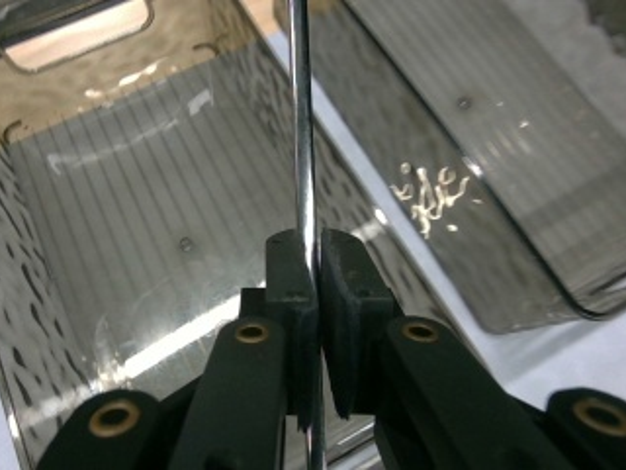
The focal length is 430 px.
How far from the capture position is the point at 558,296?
168 mm

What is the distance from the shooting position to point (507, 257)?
18.6 cm

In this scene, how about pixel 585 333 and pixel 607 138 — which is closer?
pixel 585 333

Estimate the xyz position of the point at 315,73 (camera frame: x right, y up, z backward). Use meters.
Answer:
(0.001, 0.105, -0.276)

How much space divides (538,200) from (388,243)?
0.138m

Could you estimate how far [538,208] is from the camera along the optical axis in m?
0.262

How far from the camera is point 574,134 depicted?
281 mm

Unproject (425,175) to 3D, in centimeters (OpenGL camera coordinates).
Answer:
(5.5, 2.9, -21.5)

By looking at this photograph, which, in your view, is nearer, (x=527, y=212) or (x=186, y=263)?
(x=186, y=263)

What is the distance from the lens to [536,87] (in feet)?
0.957

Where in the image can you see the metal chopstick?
[302,147]

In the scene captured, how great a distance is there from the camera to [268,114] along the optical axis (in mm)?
241

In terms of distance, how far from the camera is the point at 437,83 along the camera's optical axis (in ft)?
0.941

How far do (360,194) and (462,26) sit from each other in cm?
20.0

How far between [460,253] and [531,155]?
100 mm

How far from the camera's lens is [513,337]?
0.237 metres

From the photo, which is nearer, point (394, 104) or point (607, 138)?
point (394, 104)

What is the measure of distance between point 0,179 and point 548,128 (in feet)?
1.081
